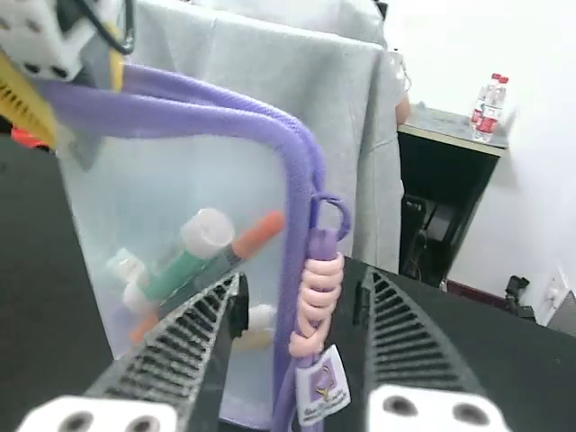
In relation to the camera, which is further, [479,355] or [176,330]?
[479,355]

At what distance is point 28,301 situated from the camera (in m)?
0.33

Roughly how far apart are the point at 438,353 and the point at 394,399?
0.02 metres

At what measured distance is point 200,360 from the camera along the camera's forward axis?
95 mm

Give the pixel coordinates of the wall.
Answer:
(531,198)

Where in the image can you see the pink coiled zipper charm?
(315, 298)

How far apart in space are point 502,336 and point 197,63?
504mm

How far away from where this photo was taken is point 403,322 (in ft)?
0.33

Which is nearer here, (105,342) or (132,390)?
(132,390)

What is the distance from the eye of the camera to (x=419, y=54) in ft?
5.41

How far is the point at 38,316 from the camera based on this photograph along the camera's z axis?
1.038ft

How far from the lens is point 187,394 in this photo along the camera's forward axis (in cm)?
8.5

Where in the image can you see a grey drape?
(271, 81)

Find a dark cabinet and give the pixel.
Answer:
(441, 207)

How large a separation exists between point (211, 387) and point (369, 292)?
1.89 inches

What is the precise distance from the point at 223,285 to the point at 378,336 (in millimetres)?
50

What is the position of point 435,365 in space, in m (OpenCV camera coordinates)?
(0.033, 0.034, 0.089)

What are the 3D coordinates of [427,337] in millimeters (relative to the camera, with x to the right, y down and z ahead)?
(34, 30, 95)

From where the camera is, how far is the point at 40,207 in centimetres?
45.7

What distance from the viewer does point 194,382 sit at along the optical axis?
0.09 meters

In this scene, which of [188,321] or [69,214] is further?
[69,214]
